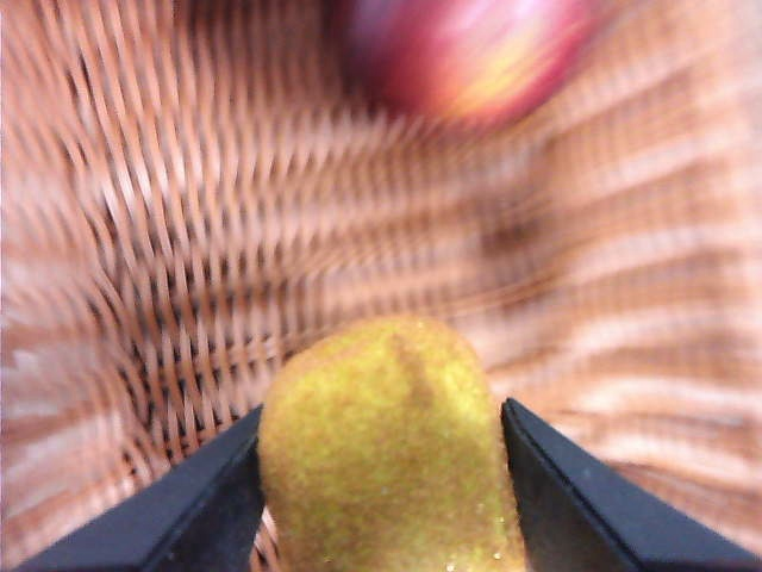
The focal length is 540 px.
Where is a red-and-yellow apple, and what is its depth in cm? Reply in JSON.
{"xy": [470, 54], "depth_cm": 11.4}
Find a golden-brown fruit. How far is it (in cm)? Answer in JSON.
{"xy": [388, 446], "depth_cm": 9.6}
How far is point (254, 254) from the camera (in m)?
0.164
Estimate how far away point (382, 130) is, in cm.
16.5
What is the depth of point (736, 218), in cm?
12.1
